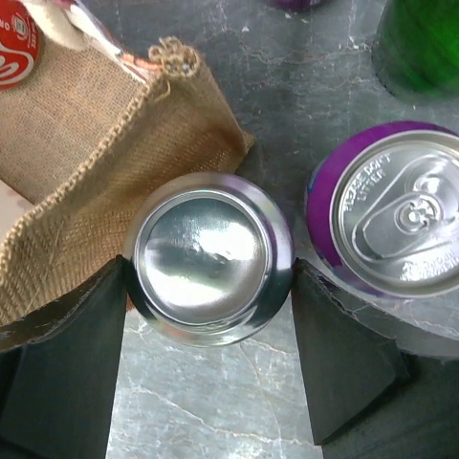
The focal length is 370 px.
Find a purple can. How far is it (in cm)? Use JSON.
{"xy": [407, 205], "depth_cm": 11.9}
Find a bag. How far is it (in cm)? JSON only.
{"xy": [86, 138], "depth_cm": 25.4}
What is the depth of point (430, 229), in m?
0.119
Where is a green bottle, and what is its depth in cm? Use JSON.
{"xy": [439, 50], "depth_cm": 14.8}
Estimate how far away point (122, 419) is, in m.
0.277
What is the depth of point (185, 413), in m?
0.268
